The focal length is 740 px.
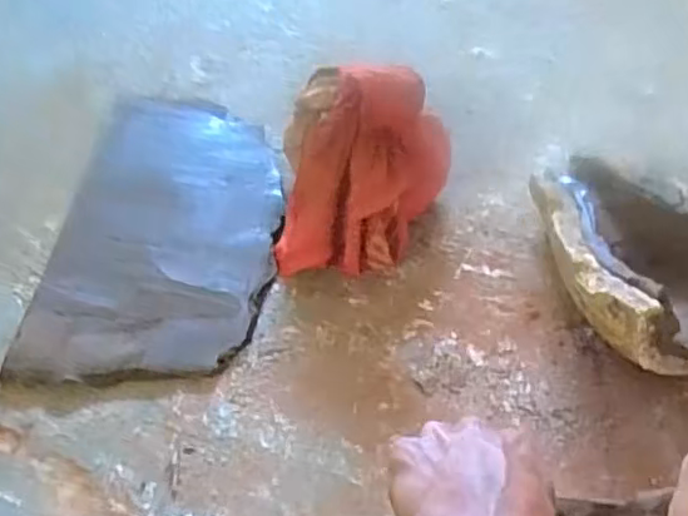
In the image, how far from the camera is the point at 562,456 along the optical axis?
59.2cm

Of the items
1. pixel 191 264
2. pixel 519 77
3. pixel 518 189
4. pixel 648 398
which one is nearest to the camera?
pixel 648 398

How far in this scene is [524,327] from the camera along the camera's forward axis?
2.197 feet

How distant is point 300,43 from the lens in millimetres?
932

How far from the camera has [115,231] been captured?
0.714 m

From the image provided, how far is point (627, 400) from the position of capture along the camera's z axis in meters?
0.630

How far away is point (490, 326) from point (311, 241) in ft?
0.595

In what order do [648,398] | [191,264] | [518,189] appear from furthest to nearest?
[518,189] → [191,264] → [648,398]

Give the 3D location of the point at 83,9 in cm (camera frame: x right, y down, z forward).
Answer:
(-32.5, -31.0, 94.0)

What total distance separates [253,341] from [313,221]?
0.122 metres

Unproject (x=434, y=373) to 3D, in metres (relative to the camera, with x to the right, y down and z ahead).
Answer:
(0.078, 0.100, 0.639)

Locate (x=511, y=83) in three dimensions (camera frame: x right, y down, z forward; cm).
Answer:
(20.4, -21.2, 89.4)

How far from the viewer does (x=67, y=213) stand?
72.8cm

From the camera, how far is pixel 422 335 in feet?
2.174

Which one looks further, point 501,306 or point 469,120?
point 469,120

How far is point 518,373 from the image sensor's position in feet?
2.096

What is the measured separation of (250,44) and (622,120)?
0.459m

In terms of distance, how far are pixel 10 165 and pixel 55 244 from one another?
12.0 centimetres

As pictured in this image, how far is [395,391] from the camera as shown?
62.8cm

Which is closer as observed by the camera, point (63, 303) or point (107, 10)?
point (63, 303)

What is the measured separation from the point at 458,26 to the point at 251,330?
53.1 cm

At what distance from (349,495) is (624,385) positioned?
26.1 centimetres

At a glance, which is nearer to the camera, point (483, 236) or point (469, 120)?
point (483, 236)
